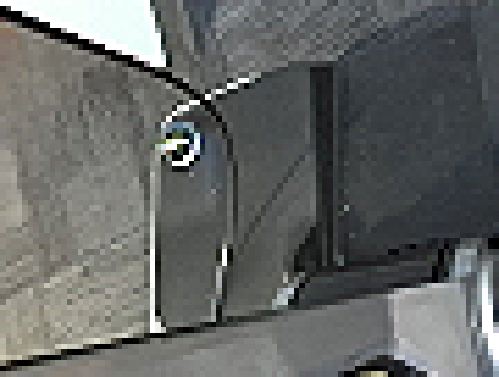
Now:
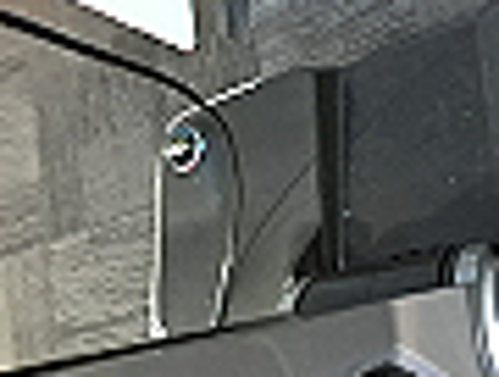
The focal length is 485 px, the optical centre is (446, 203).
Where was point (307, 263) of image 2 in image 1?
[304, 258]
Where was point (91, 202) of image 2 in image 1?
[79, 235]
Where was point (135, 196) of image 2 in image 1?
[123, 221]
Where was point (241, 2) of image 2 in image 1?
[204, 18]
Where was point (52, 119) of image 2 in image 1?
[32, 160]
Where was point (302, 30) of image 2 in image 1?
[267, 35]
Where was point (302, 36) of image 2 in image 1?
[268, 41]
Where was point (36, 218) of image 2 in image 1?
[25, 261]
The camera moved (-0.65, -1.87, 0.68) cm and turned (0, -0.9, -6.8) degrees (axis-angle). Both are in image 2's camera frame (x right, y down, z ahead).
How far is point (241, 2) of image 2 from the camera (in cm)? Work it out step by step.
Same point in image 1: (204, 18)
Lens distortion: small
Without the rotation = (204, 18) rotated by (0, 0.9, 6.8) degrees = (237, -7)
Parallax in y = -7 − 2 = -9 px, too small to triangulate
Estimated depth ≈ 90.6 cm
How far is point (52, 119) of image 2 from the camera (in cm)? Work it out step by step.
Same point in image 1: (32, 160)
Lens distortion: small
Without the rotation = (32, 160) rotated by (0, 0.9, 6.8) degrees = (53, 113)
Parallax in y = 113 − 119 = -6 px, too small to triangulate
Estimated depth ≈ 106.3 cm
